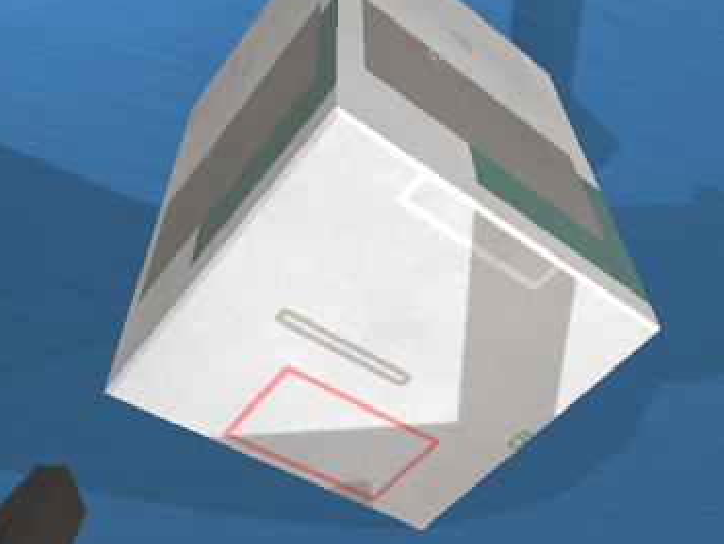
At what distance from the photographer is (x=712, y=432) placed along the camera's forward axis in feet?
0.947

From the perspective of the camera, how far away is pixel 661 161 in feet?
0.737

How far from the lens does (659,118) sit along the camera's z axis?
217mm

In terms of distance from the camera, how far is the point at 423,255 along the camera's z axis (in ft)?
0.398

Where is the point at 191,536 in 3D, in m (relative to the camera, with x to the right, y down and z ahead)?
(-0.059, 0.093, 0.313)

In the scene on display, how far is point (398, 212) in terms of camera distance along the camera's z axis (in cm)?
11.7

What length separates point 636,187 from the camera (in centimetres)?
23.0

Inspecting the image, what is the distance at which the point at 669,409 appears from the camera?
28.1 cm

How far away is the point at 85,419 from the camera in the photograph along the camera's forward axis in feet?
0.911
